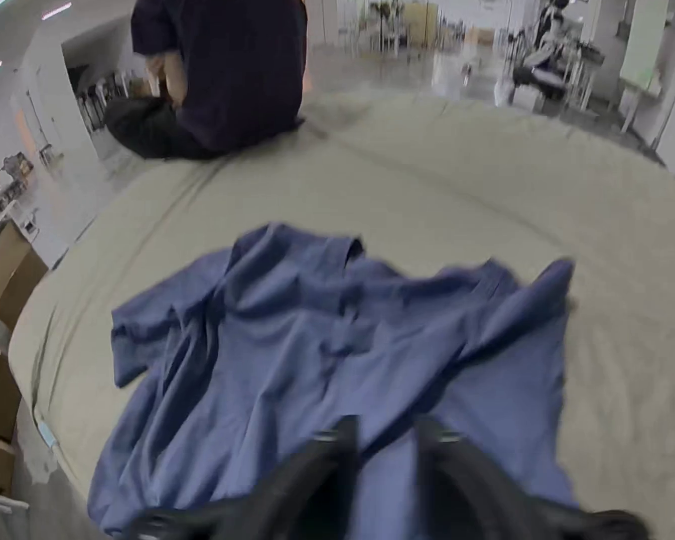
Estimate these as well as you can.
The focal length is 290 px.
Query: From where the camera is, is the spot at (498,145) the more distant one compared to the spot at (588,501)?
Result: yes
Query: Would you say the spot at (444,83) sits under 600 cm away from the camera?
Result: yes
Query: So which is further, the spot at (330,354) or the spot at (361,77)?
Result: Probably the spot at (361,77).
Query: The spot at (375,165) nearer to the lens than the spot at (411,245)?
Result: no
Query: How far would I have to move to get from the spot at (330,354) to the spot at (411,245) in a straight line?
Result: approx 16.1 cm
